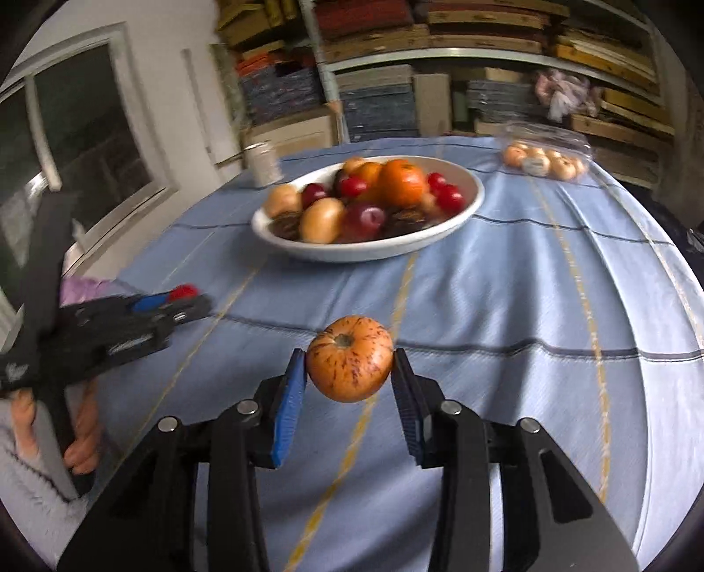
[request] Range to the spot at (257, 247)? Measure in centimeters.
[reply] Looks like 30.8 centimeters.
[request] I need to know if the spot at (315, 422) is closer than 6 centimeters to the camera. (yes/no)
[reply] no
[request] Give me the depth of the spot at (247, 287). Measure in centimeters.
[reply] That's 25.3 centimeters.
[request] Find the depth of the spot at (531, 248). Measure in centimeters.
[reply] The depth is 20.6 centimeters.
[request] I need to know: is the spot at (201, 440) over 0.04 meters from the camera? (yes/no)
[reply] yes
